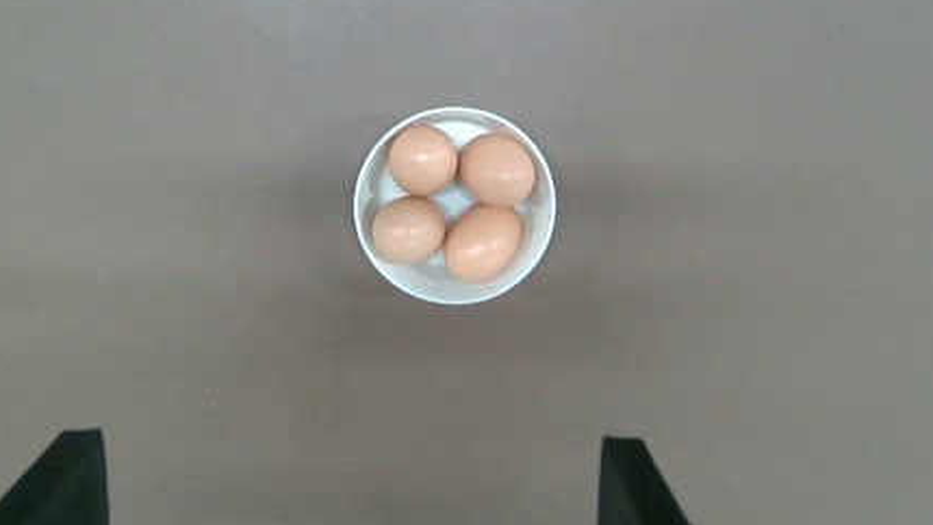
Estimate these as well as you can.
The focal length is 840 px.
1. Is the arm less likely to bump nearby things while moving the light-brown egg at (406, 226) than while moving the white bowl at (426, 280)?
Options: yes | no
yes
2. Suppose a drawer is sized exactly for the white bowl at (426, 280). Could the light-brown egg at (406, 226) go in it?
Options: yes | no
yes
